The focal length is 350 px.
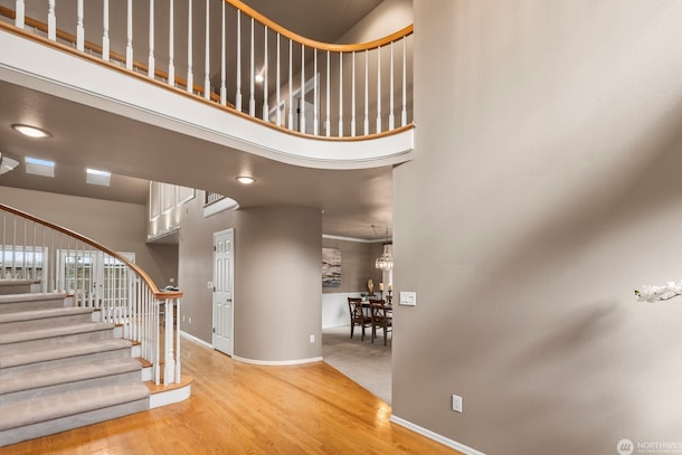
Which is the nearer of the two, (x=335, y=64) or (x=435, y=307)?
(x=435, y=307)

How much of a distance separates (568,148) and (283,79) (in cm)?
519

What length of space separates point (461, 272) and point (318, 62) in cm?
446

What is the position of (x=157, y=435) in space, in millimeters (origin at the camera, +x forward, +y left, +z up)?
(3054, 1622, -1833)

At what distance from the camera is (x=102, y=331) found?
4420 mm

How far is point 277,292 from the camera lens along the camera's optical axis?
214 inches

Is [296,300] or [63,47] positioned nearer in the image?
[63,47]

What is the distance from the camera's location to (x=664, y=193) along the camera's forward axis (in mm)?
1892

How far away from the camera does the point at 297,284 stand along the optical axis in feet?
18.2

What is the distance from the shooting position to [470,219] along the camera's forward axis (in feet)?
9.15

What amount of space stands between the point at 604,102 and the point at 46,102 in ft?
11.5

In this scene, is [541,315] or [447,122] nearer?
[541,315]

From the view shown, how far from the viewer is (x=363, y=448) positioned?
2791 mm

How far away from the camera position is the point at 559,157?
231 centimetres

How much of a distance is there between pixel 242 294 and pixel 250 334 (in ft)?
2.14

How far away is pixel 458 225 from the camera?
287 cm

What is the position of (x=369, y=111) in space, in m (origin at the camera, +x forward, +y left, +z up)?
(4.76, -0.39, 1.60)

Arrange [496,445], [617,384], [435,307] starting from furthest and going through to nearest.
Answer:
[435,307] > [496,445] > [617,384]

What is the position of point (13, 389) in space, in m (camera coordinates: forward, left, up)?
(3.23, 3.04, -1.51)

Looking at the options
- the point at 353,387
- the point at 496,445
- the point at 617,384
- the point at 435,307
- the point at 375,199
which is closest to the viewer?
the point at 617,384

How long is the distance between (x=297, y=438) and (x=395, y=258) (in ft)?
5.90

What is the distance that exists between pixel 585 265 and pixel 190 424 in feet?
11.6

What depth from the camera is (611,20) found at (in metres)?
2.12
